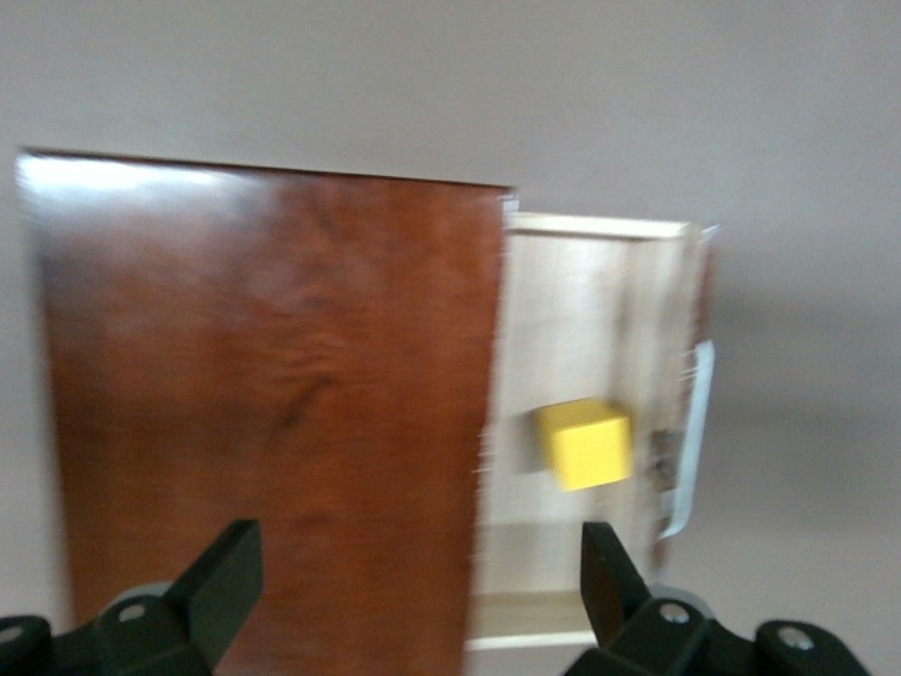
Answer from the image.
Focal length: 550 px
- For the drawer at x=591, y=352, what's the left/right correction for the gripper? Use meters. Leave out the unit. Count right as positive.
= 0.14
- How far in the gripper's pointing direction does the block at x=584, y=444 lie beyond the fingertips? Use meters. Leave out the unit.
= 0.26
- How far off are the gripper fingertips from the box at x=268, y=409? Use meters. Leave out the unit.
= 0.18
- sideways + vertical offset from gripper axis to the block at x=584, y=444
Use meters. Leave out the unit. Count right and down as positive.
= (0.11, 0.04)
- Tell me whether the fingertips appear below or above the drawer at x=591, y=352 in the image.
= below
